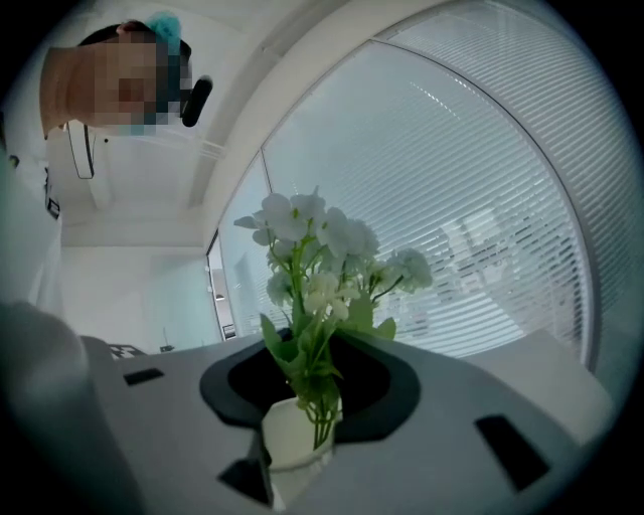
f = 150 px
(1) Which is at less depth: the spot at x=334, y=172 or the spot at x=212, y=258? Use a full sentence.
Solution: For the spot at x=334, y=172 versus the spot at x=212, y=258, closer to the camera is the spot at x=334, y=172.
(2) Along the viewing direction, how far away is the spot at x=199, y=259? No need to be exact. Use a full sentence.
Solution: From where the picture was taken, the spot at x=199, y=259 is about 7 feet away.
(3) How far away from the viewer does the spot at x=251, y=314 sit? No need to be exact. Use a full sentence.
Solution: The spot at x=251, y=314 appears at a camera distance of 4 feet.
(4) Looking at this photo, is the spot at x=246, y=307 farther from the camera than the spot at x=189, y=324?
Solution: nope
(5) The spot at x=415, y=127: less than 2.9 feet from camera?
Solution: yep
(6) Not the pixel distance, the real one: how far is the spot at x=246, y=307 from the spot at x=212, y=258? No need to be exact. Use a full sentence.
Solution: The spot at x=246, y=307 and the spot at x=212, y=258 sit about 5 feet from each other.
